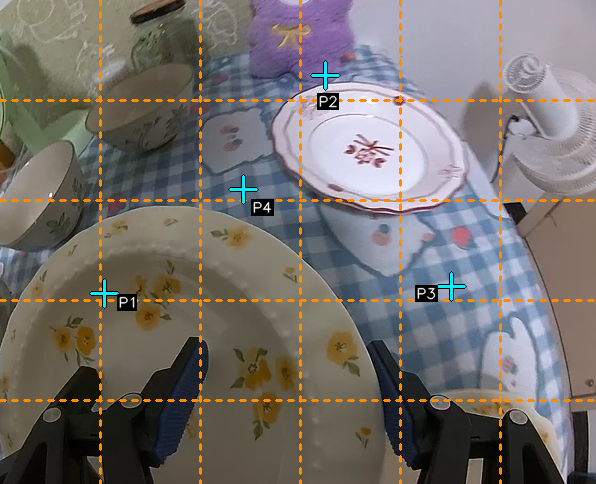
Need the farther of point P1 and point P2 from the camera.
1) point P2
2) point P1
1
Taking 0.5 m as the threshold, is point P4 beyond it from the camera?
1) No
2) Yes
1
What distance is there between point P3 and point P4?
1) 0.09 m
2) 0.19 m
2
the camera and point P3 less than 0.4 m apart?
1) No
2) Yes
2
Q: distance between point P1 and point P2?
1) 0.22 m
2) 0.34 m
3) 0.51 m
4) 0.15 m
2
